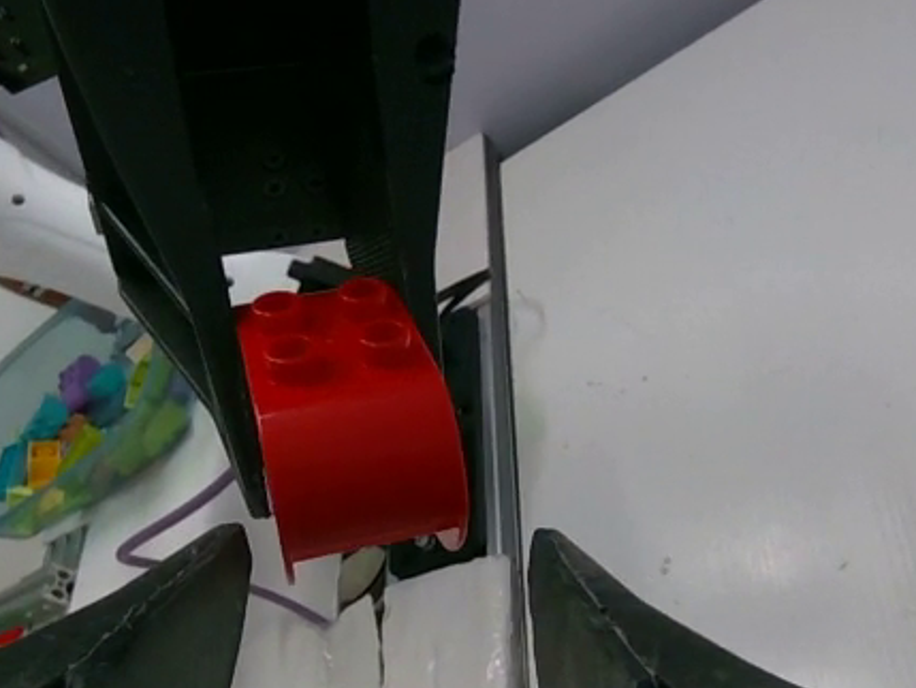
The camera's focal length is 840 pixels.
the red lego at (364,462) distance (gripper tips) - 0.8 in.
